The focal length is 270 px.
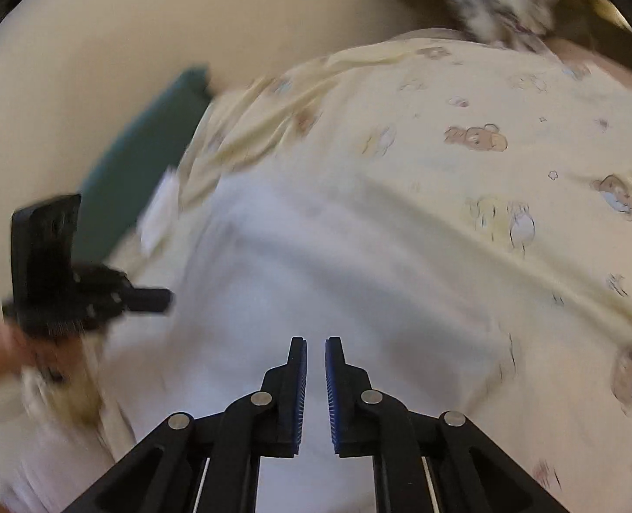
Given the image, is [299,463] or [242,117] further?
[242,117]

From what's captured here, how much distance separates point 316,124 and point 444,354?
13.98 inches

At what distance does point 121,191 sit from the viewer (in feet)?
1.407

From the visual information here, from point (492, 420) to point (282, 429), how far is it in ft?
0.447

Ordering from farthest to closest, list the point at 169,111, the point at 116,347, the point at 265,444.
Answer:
1. the point at 169,111
2. the point at 116,347
3. the point at 265,444

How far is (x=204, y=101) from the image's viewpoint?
0.470 metres

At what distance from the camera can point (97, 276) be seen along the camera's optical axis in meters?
0.209

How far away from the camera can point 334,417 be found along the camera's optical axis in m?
0.068

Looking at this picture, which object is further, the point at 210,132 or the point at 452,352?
the point at 210,132

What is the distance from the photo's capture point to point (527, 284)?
5.49 inches

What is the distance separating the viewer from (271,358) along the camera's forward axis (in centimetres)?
17.7

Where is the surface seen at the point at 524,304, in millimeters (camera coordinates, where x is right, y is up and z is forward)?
(139, -29, 136)

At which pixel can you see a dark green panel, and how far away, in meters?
(138, 162), 0.424 meters

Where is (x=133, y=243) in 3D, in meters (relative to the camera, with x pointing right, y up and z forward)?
(-0.369, 0.032, 0.450)

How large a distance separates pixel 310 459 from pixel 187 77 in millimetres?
629

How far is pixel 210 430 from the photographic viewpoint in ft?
0.194

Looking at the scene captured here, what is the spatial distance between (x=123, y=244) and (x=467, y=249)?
592 mm

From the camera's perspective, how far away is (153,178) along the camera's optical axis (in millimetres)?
458
